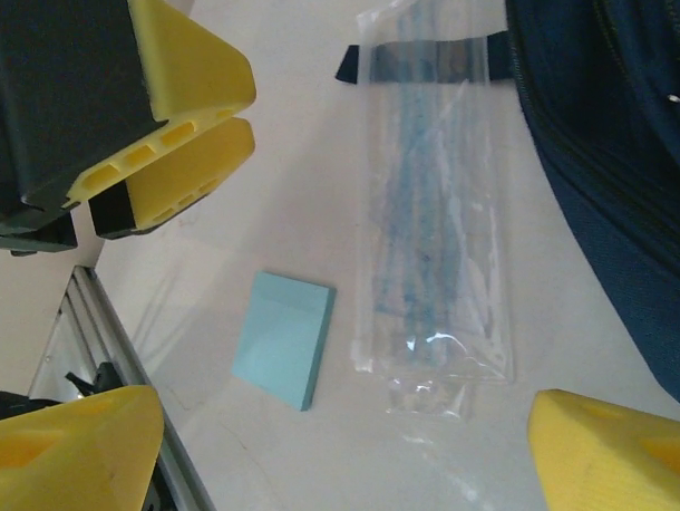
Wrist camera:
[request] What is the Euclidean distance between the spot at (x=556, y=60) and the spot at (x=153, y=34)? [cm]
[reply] 12.8
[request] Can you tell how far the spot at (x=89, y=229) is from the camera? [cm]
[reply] 62.0
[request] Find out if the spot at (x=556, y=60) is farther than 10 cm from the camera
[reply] Yep
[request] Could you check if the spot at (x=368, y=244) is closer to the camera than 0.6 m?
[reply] Yep
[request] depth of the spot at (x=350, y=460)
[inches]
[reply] 9.4
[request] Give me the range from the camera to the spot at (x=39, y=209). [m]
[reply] 0.111
